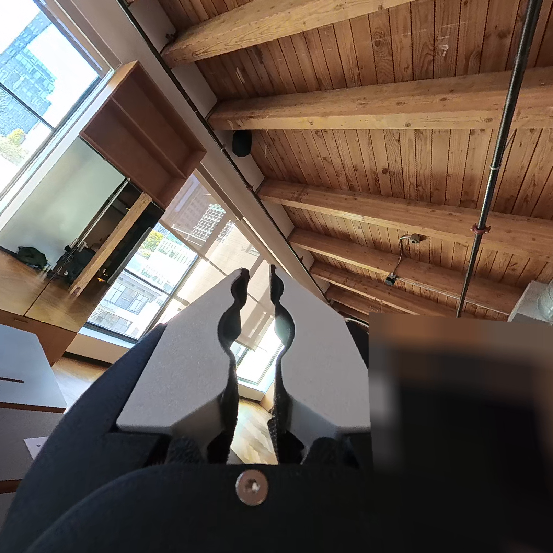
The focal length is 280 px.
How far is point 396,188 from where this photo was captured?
120.21 inches

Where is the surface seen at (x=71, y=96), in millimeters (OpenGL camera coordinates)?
(-1929, 1667, -2602)

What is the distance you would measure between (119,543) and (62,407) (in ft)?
4.946

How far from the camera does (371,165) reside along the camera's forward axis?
2960 millimetres

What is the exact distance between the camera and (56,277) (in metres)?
2.375

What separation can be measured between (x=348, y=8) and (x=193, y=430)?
221.6cm

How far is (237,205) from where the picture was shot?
13.517 feet

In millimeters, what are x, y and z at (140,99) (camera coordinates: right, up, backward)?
(-1336, 1697, -2737)

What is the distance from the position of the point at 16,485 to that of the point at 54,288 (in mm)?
2646

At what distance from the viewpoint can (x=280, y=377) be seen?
0.074 metres

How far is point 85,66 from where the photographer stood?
260.1cm

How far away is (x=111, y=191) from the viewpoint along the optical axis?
2554 millimetres

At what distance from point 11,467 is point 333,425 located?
52.7 centimetres

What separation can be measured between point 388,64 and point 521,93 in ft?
2.801

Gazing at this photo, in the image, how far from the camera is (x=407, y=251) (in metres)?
3.933

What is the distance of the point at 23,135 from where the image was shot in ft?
8.035

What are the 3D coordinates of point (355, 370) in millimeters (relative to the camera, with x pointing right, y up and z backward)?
(22, -27, -77)

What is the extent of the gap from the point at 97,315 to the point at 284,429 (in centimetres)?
400.8
